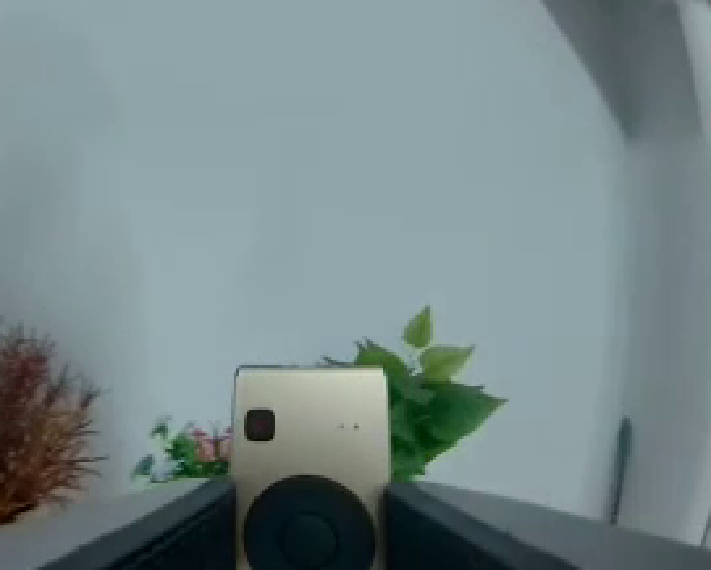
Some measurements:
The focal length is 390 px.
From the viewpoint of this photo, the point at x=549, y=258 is 0.793 metres away.
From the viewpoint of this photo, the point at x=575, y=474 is 0.875 metres away.
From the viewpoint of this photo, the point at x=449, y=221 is 0.664 metres away.
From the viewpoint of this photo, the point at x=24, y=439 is 0.260 metres away.
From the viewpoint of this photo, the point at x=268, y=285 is 0.521 metres away.
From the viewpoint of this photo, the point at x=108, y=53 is 0.418 metres away.
